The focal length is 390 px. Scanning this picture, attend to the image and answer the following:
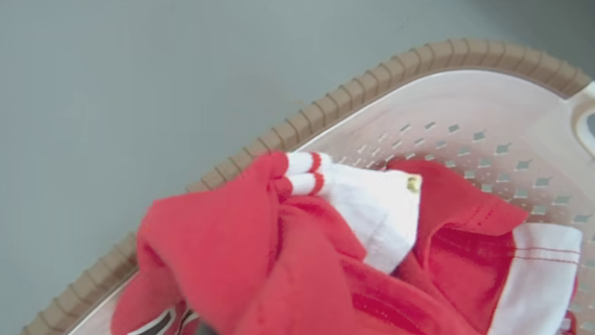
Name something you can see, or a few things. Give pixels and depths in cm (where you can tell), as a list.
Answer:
- basket (326,108): 16.2 cm
- clothing (262,258)

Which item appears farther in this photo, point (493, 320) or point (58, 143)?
point (58, 143)

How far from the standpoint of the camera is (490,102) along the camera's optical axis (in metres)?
0.189

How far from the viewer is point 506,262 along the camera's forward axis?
18.2cm

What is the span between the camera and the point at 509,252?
0.600ft

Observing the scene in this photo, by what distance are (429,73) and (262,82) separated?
0.670ft

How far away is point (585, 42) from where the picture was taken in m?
0.398

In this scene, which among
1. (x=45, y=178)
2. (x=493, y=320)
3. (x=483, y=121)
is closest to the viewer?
(x=493, y=320)

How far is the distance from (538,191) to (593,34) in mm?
302

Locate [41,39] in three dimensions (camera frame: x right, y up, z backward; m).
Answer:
(-0.243, 0.122, -0.364)

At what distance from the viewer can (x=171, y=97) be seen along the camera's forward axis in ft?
1.154

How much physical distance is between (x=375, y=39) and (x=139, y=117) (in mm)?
232

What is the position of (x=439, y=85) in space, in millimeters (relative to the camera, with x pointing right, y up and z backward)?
(67, 38, -190)

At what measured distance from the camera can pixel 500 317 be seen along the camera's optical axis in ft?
0.565

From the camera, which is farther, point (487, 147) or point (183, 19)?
point (183, 19)

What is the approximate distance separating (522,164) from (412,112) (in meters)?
0.060

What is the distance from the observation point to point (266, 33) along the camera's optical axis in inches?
15.01

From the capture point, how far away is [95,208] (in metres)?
0.312
